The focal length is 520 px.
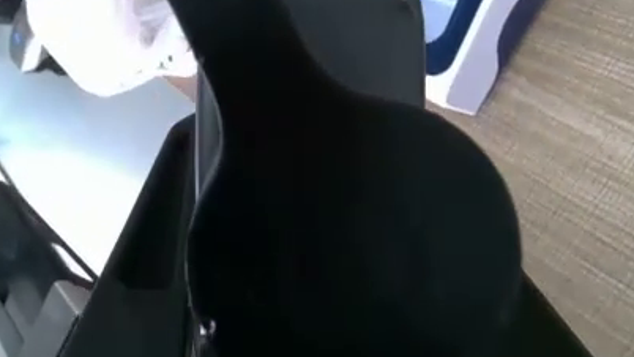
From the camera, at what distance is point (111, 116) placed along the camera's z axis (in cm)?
171.9

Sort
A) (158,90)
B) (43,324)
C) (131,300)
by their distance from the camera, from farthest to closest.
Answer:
1. (158,90)
2. (43,324)
3. (131,300)

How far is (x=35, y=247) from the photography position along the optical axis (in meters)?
0.517

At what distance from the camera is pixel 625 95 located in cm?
25.3

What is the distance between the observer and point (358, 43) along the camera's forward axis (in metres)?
0.089

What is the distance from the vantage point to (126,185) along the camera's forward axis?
5.527ft

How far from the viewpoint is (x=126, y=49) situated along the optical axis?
17.27 inches

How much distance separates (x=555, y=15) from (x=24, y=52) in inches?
72.44

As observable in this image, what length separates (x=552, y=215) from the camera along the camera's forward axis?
0.897ft

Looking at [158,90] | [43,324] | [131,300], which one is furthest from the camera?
[158,90]

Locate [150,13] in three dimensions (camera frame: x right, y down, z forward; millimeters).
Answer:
(-152, -151, 449)

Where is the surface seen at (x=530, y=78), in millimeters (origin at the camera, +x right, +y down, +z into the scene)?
(106, -51, 275)

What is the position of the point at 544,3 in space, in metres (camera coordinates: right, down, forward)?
(0.111, -0.087, 0.269)

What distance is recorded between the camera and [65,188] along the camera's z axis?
193.5 centimetres

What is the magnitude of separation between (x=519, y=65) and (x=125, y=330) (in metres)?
0.256

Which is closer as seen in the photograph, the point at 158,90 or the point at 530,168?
the point at 530,168

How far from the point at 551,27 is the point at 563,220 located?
9.5 centimetres

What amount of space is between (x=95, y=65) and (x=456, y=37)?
319mm

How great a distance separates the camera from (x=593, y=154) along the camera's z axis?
26.2 cm

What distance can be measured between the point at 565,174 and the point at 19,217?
524 mm

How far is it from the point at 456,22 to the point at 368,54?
173mm

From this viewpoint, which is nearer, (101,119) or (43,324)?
(43,324)

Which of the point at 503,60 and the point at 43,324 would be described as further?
the point at 43,324
